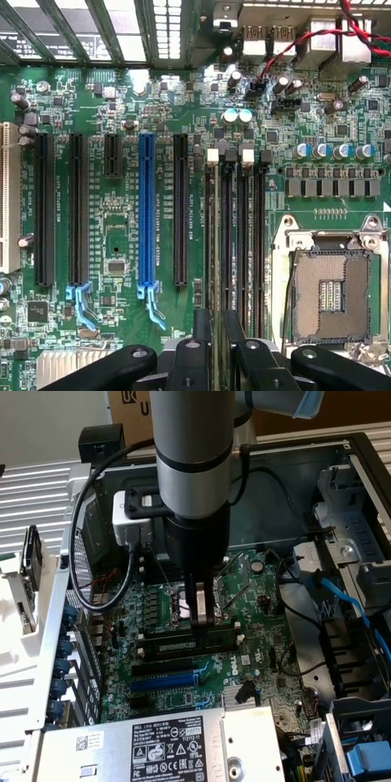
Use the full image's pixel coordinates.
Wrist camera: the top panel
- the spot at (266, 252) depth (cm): 20
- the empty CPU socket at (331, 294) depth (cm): 20
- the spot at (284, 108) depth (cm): 20
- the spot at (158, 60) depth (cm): 19
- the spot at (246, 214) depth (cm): 20
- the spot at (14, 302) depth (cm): 19
